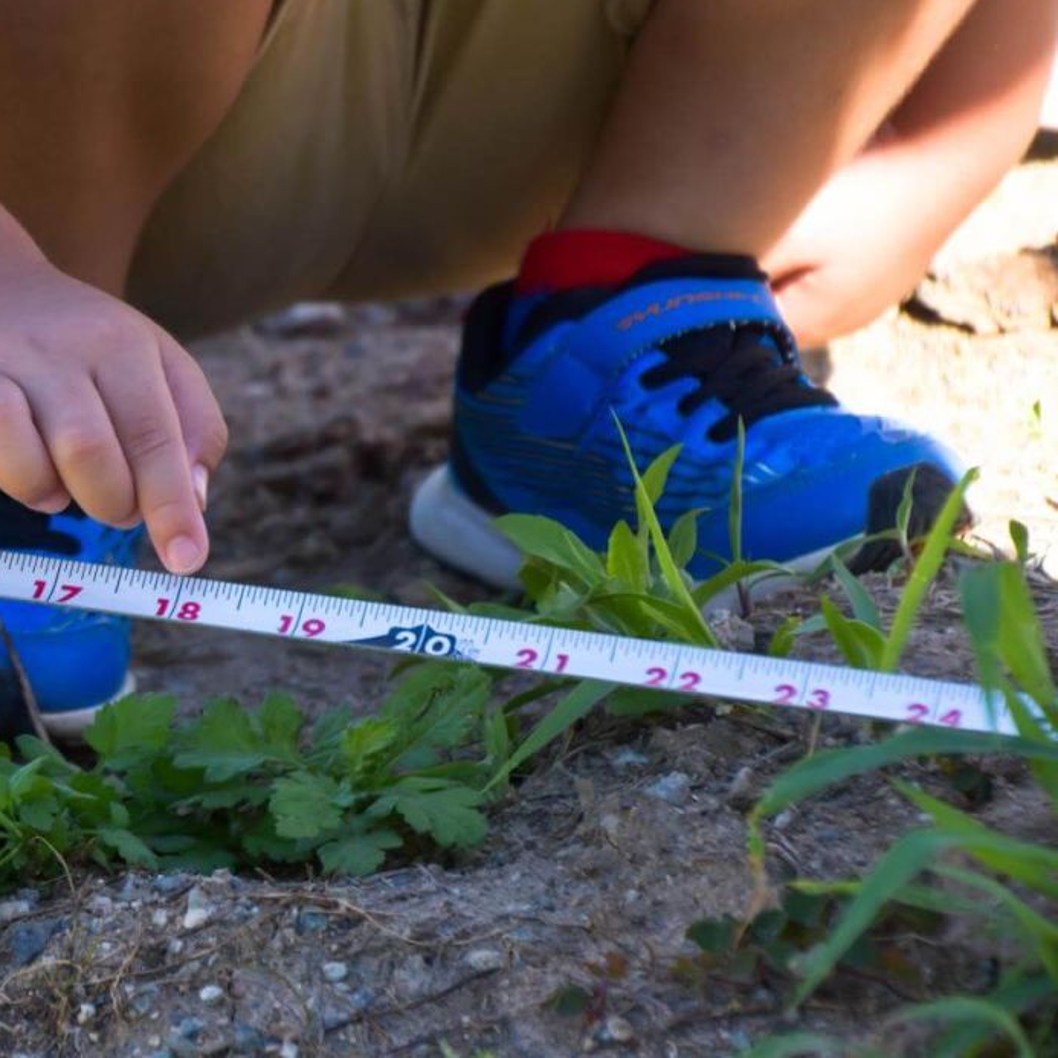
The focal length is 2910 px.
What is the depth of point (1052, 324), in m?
0.843
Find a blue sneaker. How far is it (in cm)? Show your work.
Location: (663, 399)
Edge pixels: (460, 411), (954, 460)
Size in pixels = sqrt((954 - 460)^2 + (460 - 411)^2) = 496 px
Actual size ≈ 12.3 cm
Distance = focal length * actual size / size in pixels = 2910 * 12.3 / 496 = 72.2 cm
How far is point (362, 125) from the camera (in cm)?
78.1
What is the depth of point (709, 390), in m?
0.705
